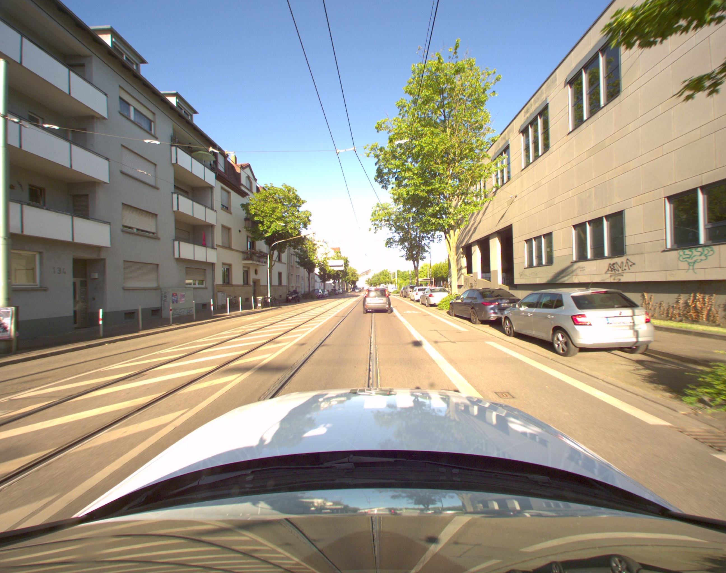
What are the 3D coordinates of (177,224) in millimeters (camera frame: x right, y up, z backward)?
(-13209, 4114, -18867)

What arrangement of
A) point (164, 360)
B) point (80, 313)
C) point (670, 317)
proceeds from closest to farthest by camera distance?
1. point (164, 360)
2. point (670, 317)
3. point (80, 313)

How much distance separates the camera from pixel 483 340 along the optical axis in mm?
7821

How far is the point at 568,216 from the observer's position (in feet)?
41.8

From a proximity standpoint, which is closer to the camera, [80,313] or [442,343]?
[442,343]

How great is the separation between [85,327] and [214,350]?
994 centimetres

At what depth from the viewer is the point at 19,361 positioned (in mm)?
6898

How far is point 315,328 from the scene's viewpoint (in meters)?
10.2

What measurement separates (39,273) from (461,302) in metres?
16.6

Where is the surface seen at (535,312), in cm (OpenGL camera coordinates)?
(433, -72, -701)

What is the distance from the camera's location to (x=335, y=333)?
8.90 meters

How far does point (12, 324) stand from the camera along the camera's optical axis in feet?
24.2

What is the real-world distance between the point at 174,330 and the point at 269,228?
514 inches

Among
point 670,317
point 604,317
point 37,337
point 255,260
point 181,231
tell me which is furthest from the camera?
point 255,260

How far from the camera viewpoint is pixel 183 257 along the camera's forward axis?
664 inches

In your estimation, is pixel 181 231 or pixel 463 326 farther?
pixel 181 231

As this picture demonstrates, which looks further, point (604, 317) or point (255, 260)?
point (255, 260)

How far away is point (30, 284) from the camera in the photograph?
9.72 metres

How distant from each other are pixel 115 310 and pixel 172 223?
622 centimetres

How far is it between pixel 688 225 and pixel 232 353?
14.1 meters

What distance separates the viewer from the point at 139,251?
556 inches

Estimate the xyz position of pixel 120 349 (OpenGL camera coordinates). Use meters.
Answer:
(-7.29, -1.87, -8.00)

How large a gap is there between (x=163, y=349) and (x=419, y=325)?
828 centimetres
